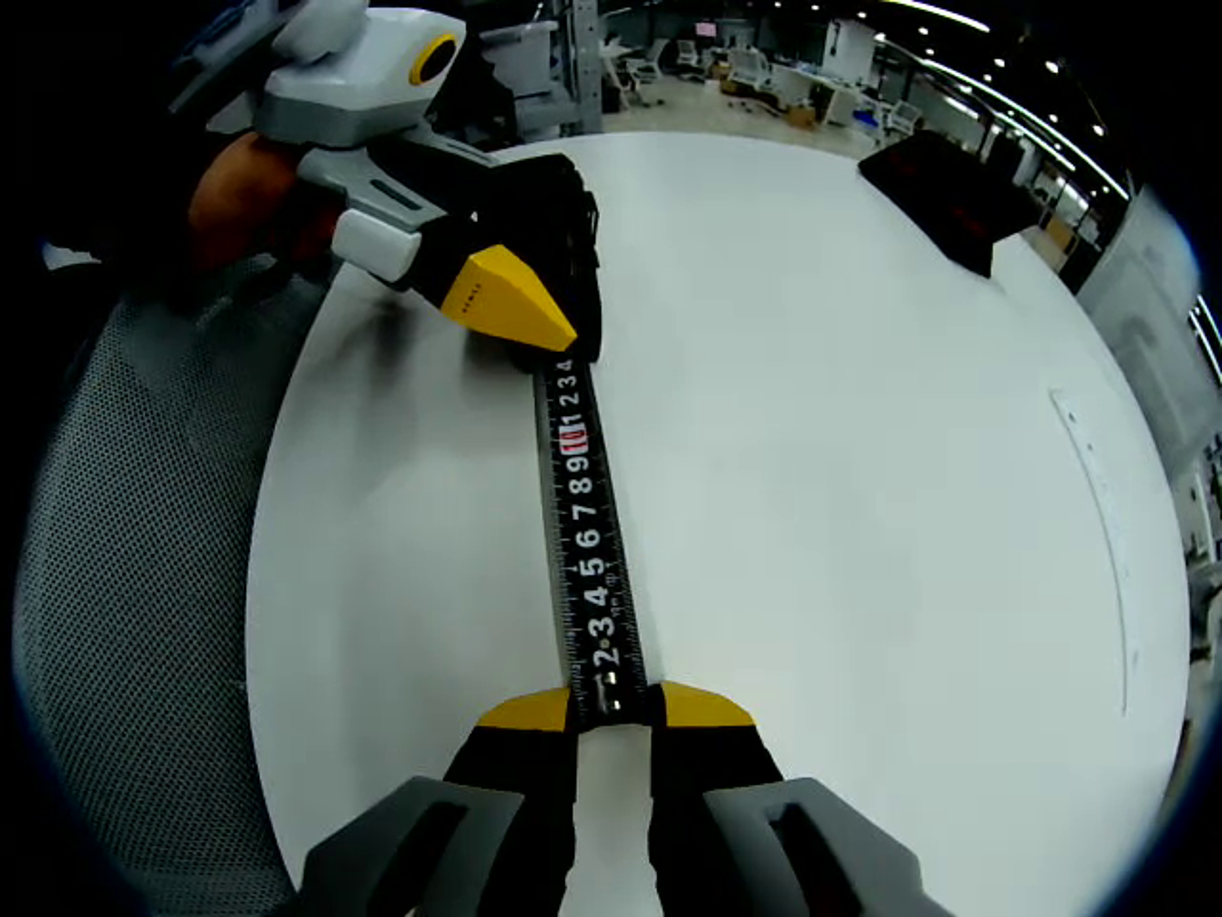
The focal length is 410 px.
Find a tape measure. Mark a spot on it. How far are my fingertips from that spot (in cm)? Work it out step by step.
Where the fingertips would meet: pixel (626, 669), depth ≈ 12.5 cm
Tape measure: pixel (592, 591), depth ≈ 11.8 cm
Forward = object depth − fingertip depth = 11.8 − 12.5 = -0.7 cm
Right of the fingertips ≈ -1.0 cm
Down from the fingertips ≈ -3.0 cm
Total distance = √(forward² + right² + down²) = √((-0.7)² + (-1.0)² + (-3.0)²) = 3.2 cm
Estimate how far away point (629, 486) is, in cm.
15.5
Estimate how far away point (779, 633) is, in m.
0.132
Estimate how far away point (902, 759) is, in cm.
10.6
